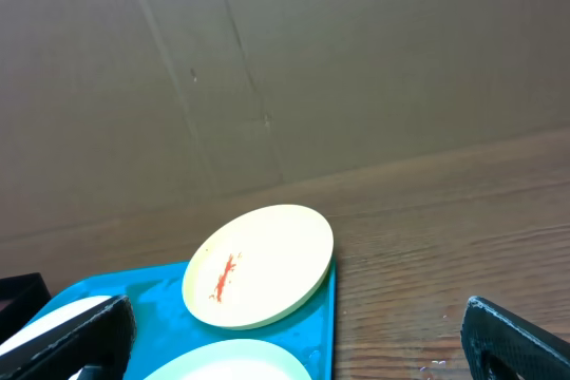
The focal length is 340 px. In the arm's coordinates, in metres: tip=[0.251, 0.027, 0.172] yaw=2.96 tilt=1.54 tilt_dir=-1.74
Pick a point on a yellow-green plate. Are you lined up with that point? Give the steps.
Yellow-green plate: at (263, 263)
Spot straight below the gripper: below the picture
Offset right in the picture: about -0.097 m
Offset up in the picture: about 0.270 m
Picture right, in the arm's axes = (cos(yaw), sin(yaw)) = (cos(2.96), sin(2.96)) = (-0.984, 0.181)
Picture up, in the arm's axes = (-sin(yaw), cos(yaw)) = (-0.181, -0.984)
Move = offset right * picture right + offset up * picture up = -0.097 * (-0.984, 0.181) + 0.270 * (-0.181, -0.984) = (0.047, -0.283) m
New position = tip + move = (0.251, 0.027) + (0.047, -0.283) = (0.298, -0.256) m
Distance to move = sqrt(0.047^2 + (-0.283)^2) = 0.287 m
Lined up (within 0.02 m)? 0.287 >= 0.02, so no
